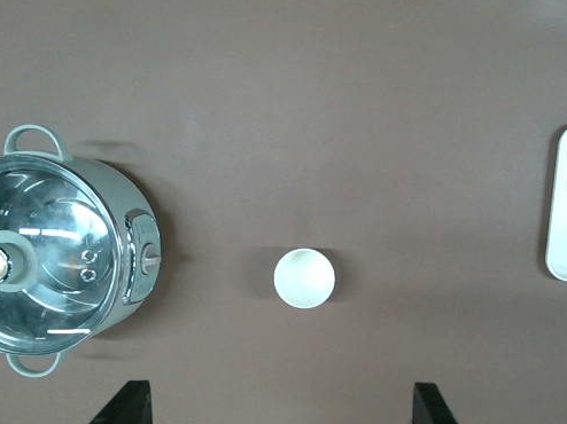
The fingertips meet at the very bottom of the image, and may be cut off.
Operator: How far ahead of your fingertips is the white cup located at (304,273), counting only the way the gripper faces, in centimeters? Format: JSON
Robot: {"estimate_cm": 40.5}
